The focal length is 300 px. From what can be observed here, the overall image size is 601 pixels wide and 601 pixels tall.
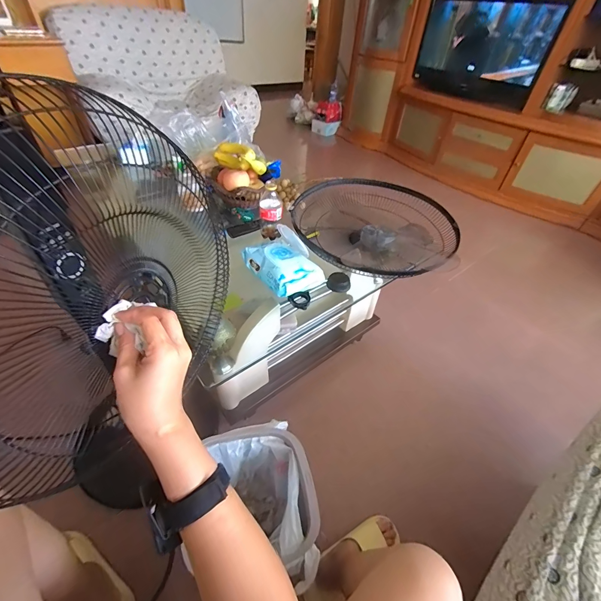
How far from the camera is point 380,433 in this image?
0.948 metres

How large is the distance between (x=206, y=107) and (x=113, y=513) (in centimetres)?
262.5

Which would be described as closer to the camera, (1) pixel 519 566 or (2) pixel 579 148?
(1) pixel 519 566

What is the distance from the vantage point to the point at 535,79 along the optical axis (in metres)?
1.956

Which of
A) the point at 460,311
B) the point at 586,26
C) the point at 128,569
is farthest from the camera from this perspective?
the point at 586,26

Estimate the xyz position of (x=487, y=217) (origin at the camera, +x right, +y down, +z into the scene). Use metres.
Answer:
(1.443, -0.646, 2.338)

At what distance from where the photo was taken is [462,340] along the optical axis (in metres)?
1.340

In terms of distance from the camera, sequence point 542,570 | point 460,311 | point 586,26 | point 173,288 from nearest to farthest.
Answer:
1. point 173,288
2. point 542,570
3. point 460,311
4. point 586,26

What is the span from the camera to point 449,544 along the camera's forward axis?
68.8cm

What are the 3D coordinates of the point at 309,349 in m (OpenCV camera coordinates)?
(0.034, 0.180, 1.104)

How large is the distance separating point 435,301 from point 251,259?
103.3cm

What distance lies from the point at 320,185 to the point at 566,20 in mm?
2127

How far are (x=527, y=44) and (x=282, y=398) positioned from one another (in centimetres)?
271.5

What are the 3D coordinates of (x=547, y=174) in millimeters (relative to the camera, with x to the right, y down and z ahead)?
(1672, -850, 2045)

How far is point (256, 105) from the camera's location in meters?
2.353

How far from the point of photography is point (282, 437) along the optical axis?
65.9 centimetres

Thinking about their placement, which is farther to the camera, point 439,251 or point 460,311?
point 460,311

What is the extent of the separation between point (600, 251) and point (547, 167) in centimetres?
64.3

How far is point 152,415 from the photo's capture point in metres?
0.270

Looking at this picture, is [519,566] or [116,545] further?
[116,545]

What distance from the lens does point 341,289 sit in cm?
70.4

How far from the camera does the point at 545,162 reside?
2027 mm

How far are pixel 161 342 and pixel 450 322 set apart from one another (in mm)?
1382
